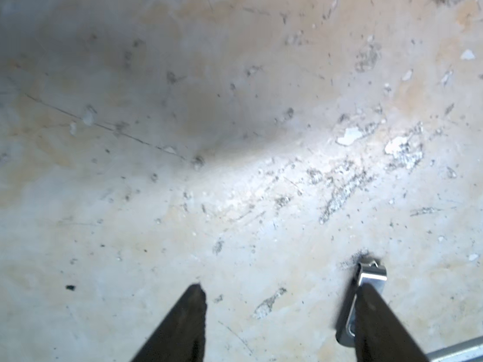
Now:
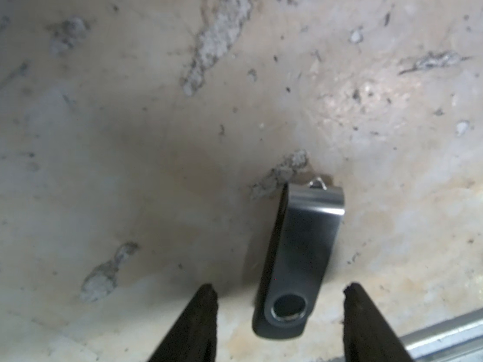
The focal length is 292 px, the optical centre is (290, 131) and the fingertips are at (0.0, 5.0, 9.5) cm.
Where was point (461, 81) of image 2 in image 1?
[439, 219]
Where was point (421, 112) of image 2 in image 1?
[421, 231]
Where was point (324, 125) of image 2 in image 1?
[376, 237]
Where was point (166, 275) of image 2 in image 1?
[295, 306]
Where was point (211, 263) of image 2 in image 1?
[318, 302]
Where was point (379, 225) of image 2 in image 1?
[402, 286]
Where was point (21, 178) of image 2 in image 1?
[246, 256]
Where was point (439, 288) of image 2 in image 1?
[437, 326]
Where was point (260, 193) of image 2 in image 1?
[345, 266]
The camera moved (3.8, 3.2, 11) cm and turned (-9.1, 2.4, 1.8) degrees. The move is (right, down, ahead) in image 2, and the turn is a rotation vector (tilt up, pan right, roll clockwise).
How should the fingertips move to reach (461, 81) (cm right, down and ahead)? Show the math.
In image 1: (439, 219)
Lens distortion: small, but non-square pixels can throw off triangulation
Estimated depth ≈ 8.2 cm
Right of the camera = (x − centre x) × depth ÷ focal length = (461 − 290) × 8.2 ÷ 292 = 4.8 cm
Down from the camera = (y − centre y) × depth ÷ focal length = (81 − 131) × 8.2 ÷ 292 = -1.4 cm
From the fingertips = (right, down, depth) − fingertips = (4.8, -1.4, 8.2) − (0.0, 5.0, 9.5) = (4.8, -6.4, -1.3) cm
Is that point where the fingertips would close? no
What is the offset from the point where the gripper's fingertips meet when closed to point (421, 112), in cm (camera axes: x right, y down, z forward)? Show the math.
In image 1: (421, 231)
Lens distortion: small, but non-square pixels can throw off triangulation
Estimated depth ≈ 8.4 cm
Right of the camera = (x − centre x) × depth ÷ focal length = (421 − 290) × 8.4 ÷ 292 = 3.8 cm
Down from the camera = (y − centre y) × depth ÷ focal length = (112 − 131) × 8.4 ÷ 292 = -0.5 cm
From the fingertips = (right, down, depth) − fingertips = (3.8, -0.5, 8.4) − (0.0, 5.0, 9.5) = (3.8, -5.5, -1.1) cm
Is that point where the fingertips would close? no
